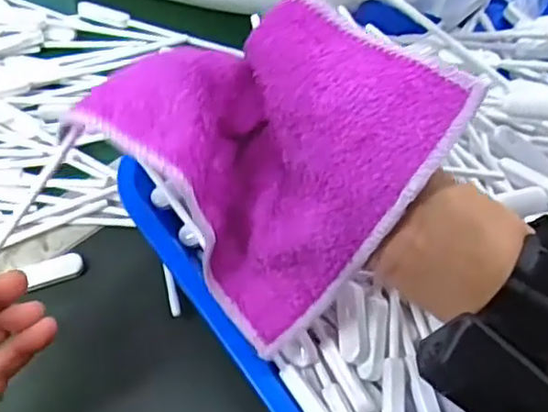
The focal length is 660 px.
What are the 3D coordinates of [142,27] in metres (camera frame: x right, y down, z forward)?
(-0.106, -0.143, 0.523)

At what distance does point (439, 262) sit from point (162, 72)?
15.7 cm

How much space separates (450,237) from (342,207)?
0.050 m

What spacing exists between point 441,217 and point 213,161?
10.9 centimetres

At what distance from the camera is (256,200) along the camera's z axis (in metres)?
0.332

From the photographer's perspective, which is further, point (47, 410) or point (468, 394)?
point (47, 410)

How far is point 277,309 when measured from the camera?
0.335 m

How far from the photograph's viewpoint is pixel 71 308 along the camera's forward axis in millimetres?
418

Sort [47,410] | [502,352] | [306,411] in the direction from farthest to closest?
[47,410]
[306,411]
[502,352]

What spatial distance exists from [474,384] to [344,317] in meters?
0.092

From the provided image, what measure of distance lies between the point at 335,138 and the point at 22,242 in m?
0.244

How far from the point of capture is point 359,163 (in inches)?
11.53

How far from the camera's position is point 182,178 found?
29.8cm

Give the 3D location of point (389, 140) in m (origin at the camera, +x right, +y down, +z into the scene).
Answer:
(0.050, -0.028, 0.289)

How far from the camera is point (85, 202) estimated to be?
438 millimetres

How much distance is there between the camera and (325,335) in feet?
1.217

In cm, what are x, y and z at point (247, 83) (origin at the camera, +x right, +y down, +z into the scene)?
(-1.3, -6.2, 33.4)

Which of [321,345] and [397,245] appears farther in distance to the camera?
[321,345]

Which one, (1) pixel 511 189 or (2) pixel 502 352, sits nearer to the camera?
(2) pixel 502 352

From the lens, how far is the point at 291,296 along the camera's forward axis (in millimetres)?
330

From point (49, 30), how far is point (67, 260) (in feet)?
0.658

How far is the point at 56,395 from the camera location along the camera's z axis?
393 mm

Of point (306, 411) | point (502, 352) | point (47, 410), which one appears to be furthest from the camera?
point (47, 410)
